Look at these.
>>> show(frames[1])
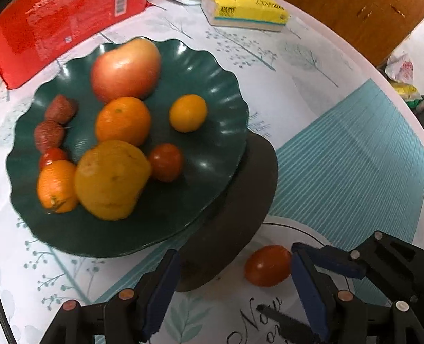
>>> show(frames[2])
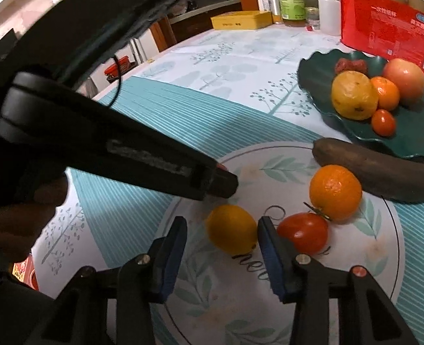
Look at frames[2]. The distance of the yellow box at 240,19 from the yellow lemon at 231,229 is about 60 cm.
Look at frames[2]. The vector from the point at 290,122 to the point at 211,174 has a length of 15 cm.
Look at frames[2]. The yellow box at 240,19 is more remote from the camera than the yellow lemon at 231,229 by 35 cm.
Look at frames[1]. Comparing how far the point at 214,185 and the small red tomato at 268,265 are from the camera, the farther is the point at 214,185.
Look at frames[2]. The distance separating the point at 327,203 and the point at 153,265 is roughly 11 cm.
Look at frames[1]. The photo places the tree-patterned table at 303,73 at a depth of 27 cm.
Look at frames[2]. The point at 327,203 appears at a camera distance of 11 cm.
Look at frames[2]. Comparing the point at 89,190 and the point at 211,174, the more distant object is the point at 89,190.
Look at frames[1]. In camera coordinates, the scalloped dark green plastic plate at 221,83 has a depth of 20 cm.
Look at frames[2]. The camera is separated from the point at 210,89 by 28 cm.
